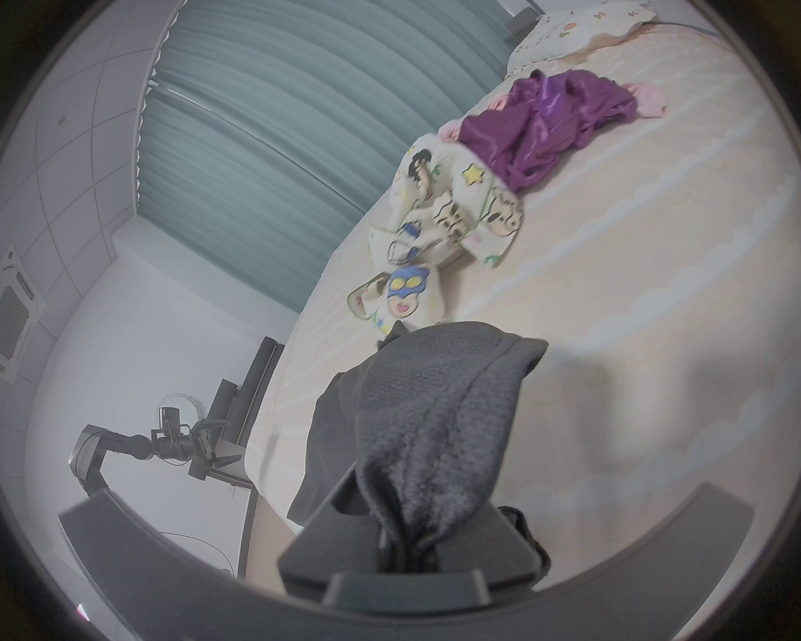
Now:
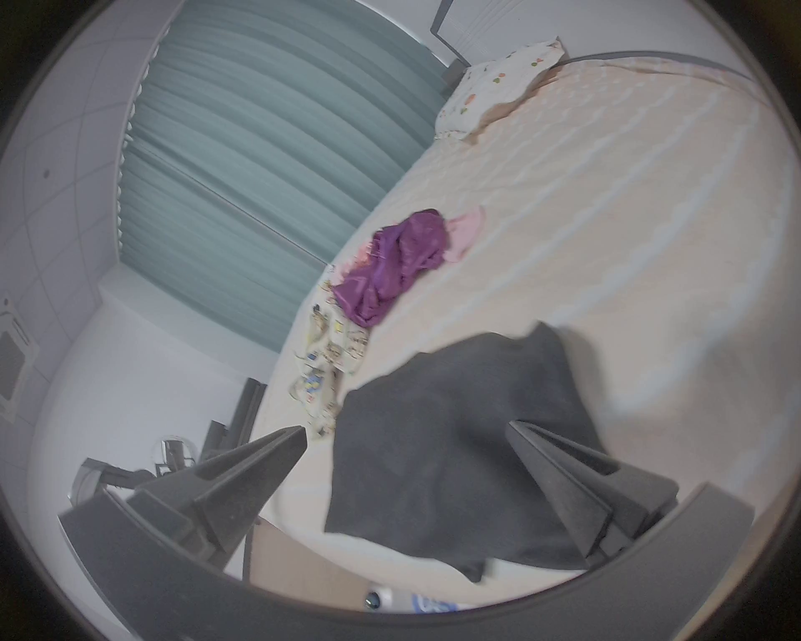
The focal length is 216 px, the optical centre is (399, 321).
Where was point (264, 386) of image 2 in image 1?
[283, 345]
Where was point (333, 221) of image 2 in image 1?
[376, 165]
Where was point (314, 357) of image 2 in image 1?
[417, 231]
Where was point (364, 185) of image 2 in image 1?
[415, 127]
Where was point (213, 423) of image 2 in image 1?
[224, 382]
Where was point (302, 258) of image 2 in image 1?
[336, 206]
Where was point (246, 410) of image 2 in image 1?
[260, 371]
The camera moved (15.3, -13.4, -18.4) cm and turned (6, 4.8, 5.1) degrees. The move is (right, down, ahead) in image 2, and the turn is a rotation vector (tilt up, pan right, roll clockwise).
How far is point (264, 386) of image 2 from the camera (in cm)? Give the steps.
Match in image 1: (283, 345)
Lens distortion: too large to triangulate
Depth ≈ 232.5 cm
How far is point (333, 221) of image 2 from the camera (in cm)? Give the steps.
Match in image 1: (376, 165)
Lens distortion: too large to triangulate
Depth ≈ 155.4 cm
